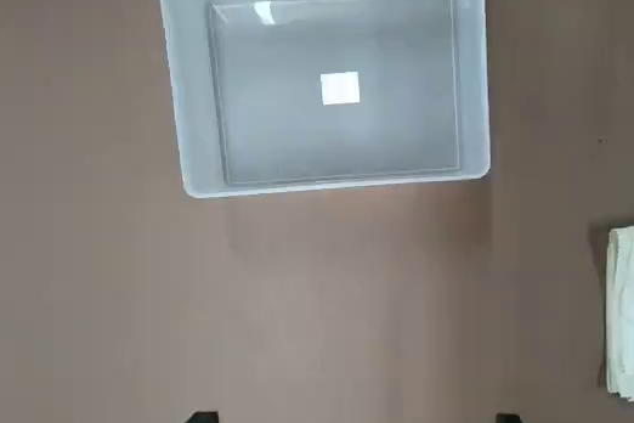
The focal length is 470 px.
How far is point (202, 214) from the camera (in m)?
0.593
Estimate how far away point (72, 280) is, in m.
0.602
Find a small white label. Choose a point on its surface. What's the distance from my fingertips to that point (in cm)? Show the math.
Where the fingertips would meet: pixel (361, 421), depth ≈ 15.6 cm
Small white label: pixel (340, 88), depth ≈ 57.6 cm
Ahead = object depth − fingertip depth = 57.6 − 15.6 = 42.0 cm
Right of the fingertips ≈ -4.7 cm
Down from the fingertips ≈ -27.1 cm
Total distance = √(ahead² + right² + down²) = √(42.0² + (-4.7)² + (-27.1)²) = 50.2 cm
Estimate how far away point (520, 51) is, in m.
0.570
